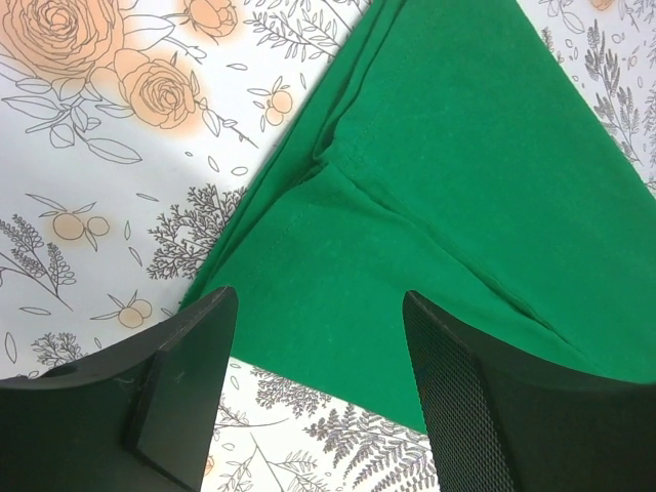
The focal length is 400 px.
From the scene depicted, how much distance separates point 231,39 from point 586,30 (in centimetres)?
21.7

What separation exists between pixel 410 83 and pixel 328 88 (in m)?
0.044

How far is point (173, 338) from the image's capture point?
96 mm

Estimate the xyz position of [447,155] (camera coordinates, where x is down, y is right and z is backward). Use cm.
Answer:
(-5.2, 7.0, -22.1)

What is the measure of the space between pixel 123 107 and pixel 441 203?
16.6cm

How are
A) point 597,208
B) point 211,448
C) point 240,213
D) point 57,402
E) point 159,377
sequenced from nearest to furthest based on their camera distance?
1. point 57,402
2. point 159,377
3. point 240,213
4. point 211,448
5. point 597,208

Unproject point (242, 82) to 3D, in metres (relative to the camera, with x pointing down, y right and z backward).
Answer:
(-0.074, -0.034, -0.176)

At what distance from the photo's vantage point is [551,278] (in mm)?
276

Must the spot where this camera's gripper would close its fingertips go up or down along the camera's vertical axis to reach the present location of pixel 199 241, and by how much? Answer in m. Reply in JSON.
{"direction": "up", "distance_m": 0.022}

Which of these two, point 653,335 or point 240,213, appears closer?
point 240,213

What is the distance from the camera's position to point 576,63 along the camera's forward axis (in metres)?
0.245

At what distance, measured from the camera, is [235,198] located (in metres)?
0.188

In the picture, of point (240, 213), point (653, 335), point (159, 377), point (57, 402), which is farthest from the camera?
point (653, 335)

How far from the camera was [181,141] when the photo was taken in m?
0.173

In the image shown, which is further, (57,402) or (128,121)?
(128,121)

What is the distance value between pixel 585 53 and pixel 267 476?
0.320m

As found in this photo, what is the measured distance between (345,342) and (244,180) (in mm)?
105

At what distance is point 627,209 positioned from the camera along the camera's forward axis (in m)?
0.288

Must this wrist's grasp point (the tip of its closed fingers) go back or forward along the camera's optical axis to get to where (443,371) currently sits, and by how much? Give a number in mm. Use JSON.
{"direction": "back", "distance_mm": 49}

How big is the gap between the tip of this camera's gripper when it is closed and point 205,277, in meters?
0.067

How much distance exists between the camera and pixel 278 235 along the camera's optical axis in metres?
0.194

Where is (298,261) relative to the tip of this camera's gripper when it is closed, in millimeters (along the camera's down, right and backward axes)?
(-12, -9, -52)

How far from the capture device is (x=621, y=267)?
11.80 inches

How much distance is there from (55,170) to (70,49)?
46mm

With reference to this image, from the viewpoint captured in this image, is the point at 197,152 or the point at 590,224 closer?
the point at 197,152

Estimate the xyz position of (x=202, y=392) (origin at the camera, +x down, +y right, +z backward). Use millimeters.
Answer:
(40, -33, -112)

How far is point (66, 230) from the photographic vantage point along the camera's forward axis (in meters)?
0.165
